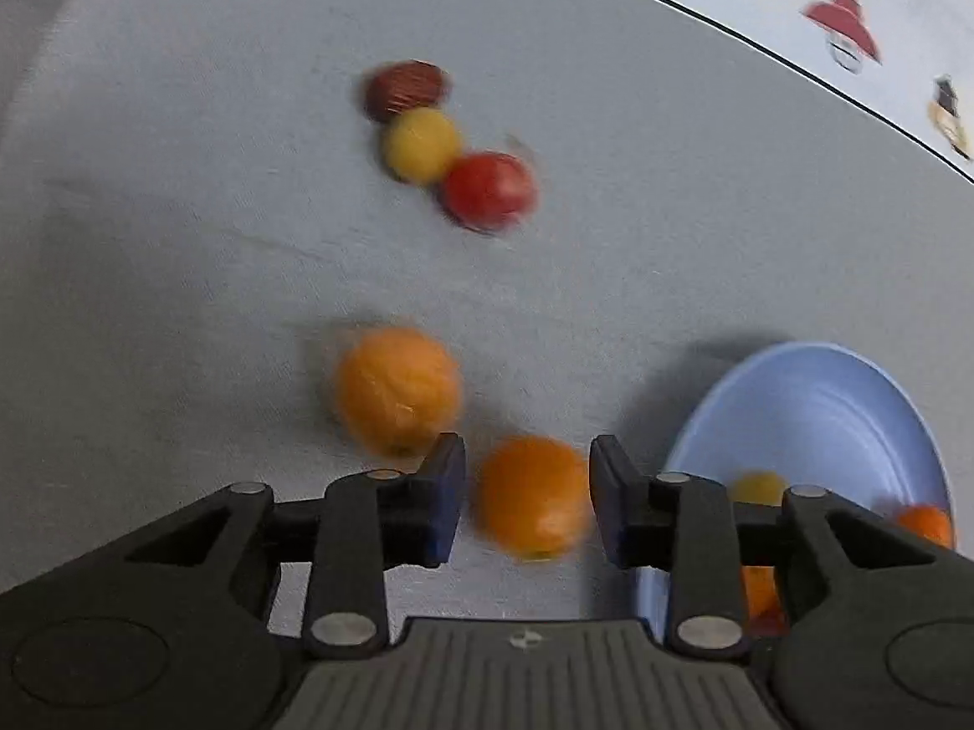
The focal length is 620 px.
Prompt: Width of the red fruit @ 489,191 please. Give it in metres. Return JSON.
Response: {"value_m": 0.032}

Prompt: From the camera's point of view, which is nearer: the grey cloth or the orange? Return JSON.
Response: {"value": "orange"}

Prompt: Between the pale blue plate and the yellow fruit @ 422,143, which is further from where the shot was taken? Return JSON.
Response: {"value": "pale blue plate"}

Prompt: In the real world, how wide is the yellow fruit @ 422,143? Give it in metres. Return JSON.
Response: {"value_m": 0.029}

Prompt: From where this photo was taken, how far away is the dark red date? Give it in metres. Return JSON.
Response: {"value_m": 0.219}

